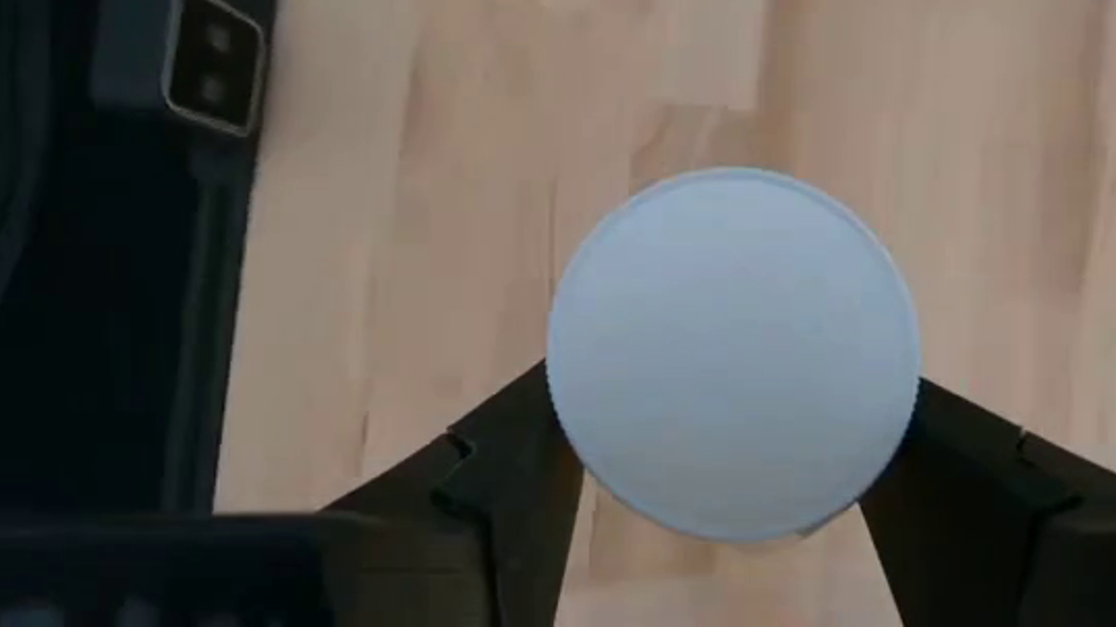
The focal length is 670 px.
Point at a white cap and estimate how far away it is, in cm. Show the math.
Pixel: (733, 349)
Edges: (566, 270), (902, 438)
Apparent span = sqrt((902 - 566)^2 + (438 - 270)^2) = 376 px
Physical span: about 4.5 cm
Distance = focal length * physical span / apparent span = 670 * 4.5 / 376 = 8.0 cm
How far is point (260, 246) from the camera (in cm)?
26.7
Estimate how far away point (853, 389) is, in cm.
8.1
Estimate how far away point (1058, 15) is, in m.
0.272
